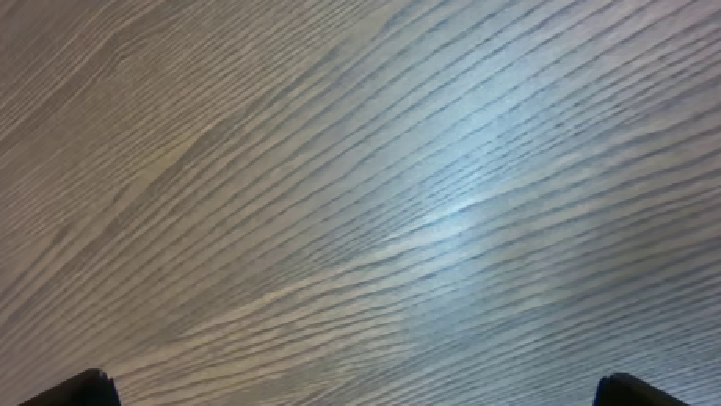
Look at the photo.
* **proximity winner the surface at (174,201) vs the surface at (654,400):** the surface at (654,400)
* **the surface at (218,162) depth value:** 350 mm
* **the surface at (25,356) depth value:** 435 mm
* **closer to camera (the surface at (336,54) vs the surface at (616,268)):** the surface at (616,268)
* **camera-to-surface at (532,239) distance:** 283 mm
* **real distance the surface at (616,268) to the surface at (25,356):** 471 mm
